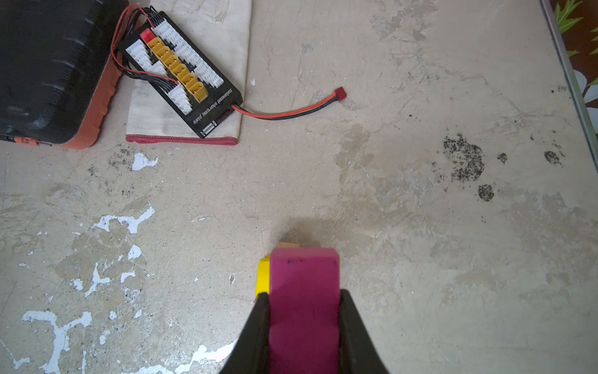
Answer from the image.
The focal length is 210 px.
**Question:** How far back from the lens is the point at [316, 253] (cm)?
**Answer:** The point at [316, 253] lies at roughly 8.9 cm from the camera.

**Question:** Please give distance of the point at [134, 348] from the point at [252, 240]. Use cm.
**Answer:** The direct distance between the point at [134, 348] and the point at [252, 240] works out to 15.2 cm.

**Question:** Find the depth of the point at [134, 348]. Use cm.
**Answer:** Seen from the camera, the point at [134, 348] lies at a depth of 21.2 cm.

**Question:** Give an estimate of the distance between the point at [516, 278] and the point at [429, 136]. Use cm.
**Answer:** Going straight from the point at [516, 278] to the point at [429, 136] covers 16.9 cm.

